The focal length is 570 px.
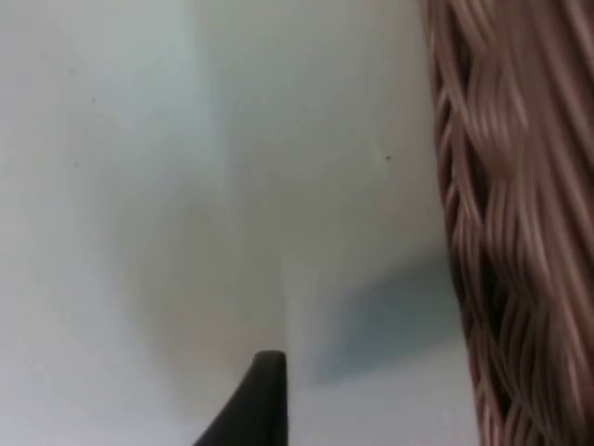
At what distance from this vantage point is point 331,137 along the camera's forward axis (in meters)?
0.13

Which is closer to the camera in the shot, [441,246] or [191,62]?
[191,62]

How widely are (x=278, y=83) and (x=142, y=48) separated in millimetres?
29

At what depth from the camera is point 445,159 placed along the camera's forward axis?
0.12 metres

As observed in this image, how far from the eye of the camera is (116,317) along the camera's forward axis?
121 millimetres

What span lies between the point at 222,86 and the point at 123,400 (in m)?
0.07

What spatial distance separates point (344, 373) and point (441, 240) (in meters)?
0.04

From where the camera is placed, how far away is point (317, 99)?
0.414ft

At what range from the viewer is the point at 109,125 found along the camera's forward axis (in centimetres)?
11.5

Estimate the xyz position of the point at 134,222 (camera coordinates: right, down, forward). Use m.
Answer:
(-0.035, -0.002, 0.119)

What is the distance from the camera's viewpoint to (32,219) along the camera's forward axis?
4.47 inches

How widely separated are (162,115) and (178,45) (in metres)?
0.01

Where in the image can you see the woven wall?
(521, 232)

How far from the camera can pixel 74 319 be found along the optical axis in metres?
0.12

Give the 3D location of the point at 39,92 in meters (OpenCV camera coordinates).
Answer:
(-0.050, -0.027, 0.111)

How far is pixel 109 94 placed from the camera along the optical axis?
0.11 meters

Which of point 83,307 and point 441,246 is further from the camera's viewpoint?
point 441,246
